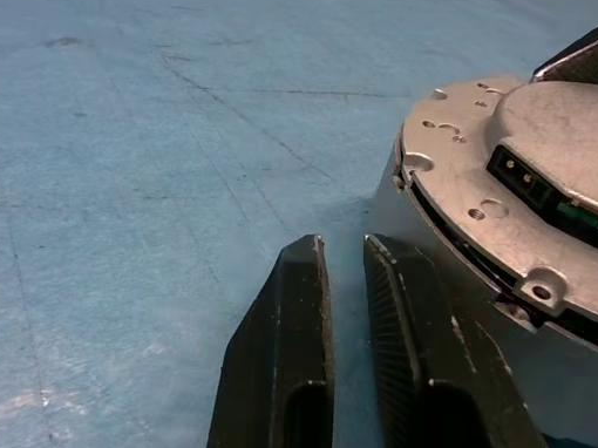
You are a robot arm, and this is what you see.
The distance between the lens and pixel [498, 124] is 10.0 cm.
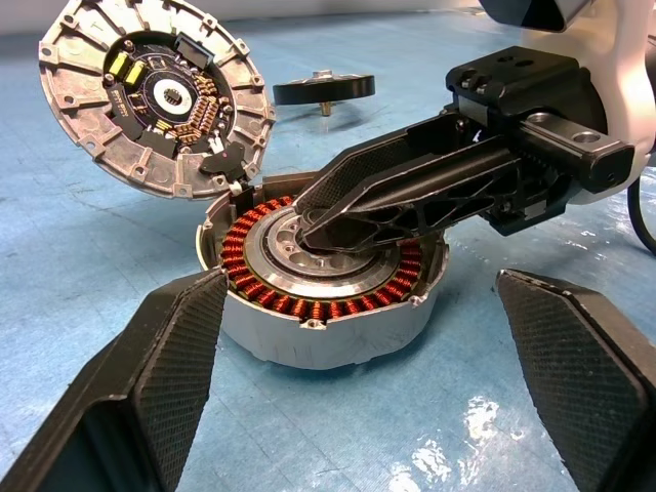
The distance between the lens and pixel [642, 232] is 21.5 cm.
